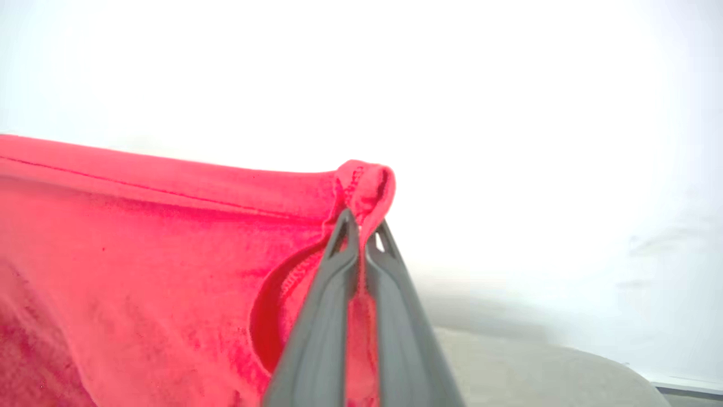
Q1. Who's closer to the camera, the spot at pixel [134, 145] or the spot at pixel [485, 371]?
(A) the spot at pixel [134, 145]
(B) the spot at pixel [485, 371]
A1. B

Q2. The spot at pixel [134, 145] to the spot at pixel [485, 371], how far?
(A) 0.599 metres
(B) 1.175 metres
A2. A

